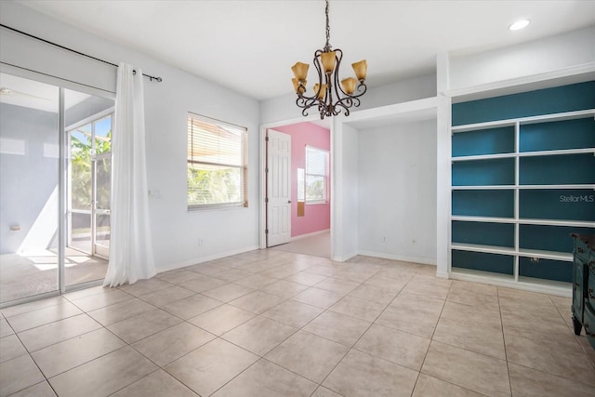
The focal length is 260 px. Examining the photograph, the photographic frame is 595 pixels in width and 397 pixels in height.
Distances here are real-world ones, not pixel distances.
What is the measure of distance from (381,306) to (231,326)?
5.02ft

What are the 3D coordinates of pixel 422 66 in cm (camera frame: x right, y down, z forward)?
(186, -196, 393)

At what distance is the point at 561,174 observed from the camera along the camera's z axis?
3230mm

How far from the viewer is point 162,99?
3.93 meters

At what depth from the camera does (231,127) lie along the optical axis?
5102 millimetres

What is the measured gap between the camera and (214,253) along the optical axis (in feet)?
15.4

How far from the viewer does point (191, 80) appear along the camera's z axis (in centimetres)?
430

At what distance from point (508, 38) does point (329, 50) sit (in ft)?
8.11

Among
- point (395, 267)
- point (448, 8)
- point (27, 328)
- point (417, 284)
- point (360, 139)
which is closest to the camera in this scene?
point (27, 328)

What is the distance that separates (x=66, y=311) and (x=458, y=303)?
4061 mm

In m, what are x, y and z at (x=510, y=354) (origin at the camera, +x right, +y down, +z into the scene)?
(1.56, 1.14, 1.93)

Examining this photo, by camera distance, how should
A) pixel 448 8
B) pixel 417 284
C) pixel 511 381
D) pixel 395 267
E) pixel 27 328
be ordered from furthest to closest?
pixel 395 267 → pixel 417 284 → pixel 448 8 → pixel 27 328 → pixel 511 381

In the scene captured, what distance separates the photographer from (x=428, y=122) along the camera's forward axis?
14.3 feet

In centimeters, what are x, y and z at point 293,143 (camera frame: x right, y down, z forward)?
(-11, -139, 671)

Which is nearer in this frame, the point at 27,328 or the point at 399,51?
the point at 27,328

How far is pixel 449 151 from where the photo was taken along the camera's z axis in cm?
358

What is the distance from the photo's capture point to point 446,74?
3559 millimetres

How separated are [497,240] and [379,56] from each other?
303 centimetres

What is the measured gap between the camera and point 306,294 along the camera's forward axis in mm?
3100

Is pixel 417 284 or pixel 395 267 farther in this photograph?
pixel 395 267

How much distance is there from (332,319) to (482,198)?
2853 mm

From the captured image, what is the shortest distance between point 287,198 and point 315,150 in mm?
2183
